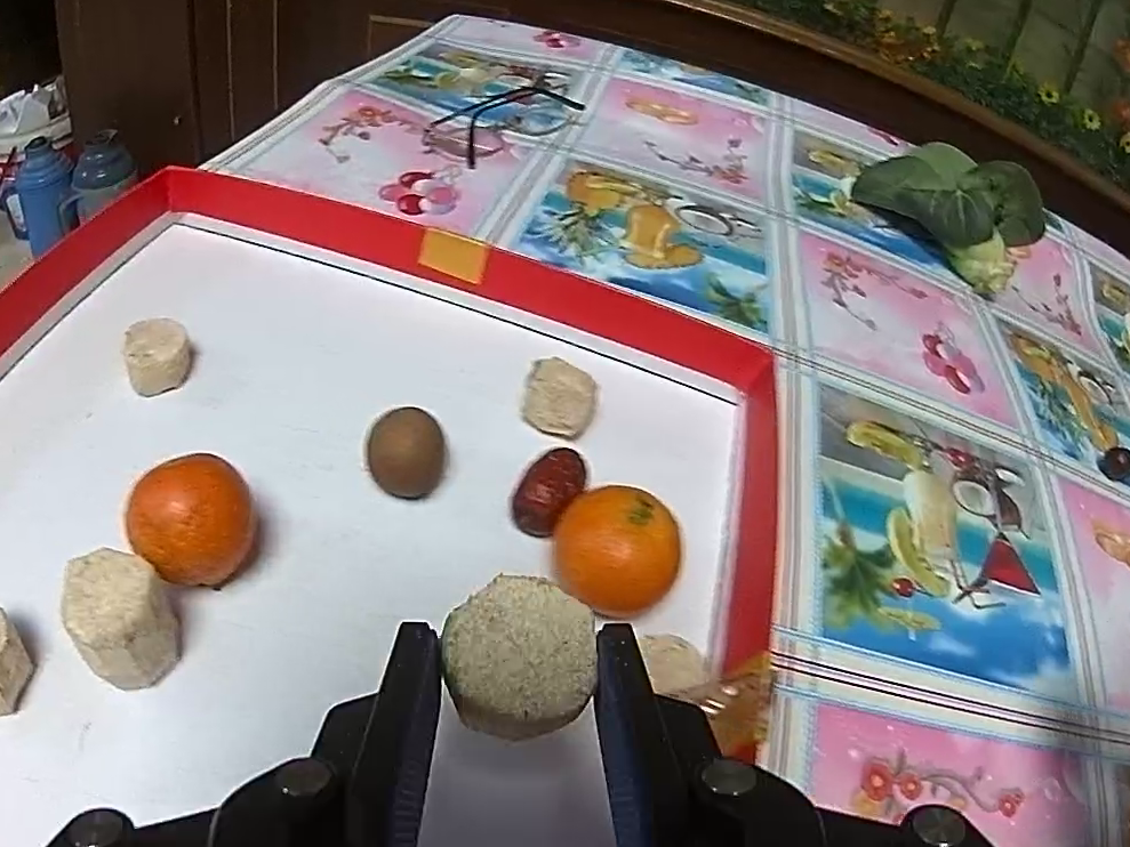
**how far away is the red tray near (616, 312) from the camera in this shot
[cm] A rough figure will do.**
I'd say 25 centimeters.

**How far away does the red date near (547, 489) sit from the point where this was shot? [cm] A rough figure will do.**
About 19 centimeters from the camera.

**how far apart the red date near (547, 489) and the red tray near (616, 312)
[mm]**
It's about 87 millimeters.

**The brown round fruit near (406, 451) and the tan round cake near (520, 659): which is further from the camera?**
the brown round fruit

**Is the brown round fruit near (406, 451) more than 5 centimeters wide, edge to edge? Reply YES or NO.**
NO

